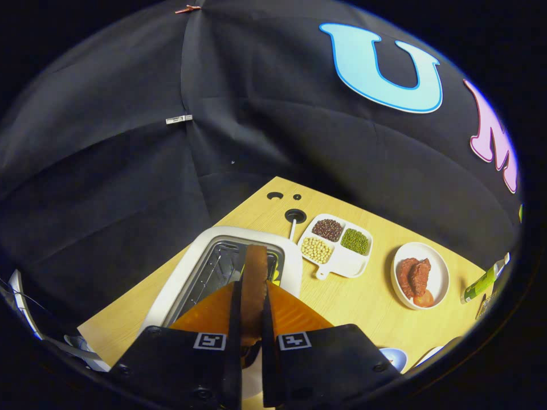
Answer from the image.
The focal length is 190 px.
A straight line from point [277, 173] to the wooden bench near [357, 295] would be 50 cm long.
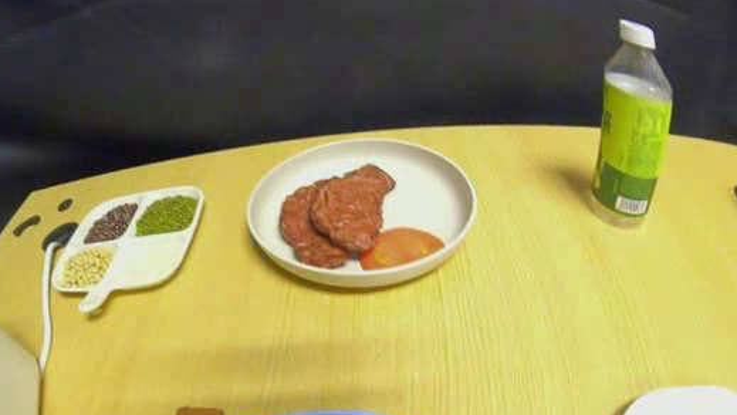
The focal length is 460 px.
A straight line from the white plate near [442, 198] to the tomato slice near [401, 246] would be 9 cm long.
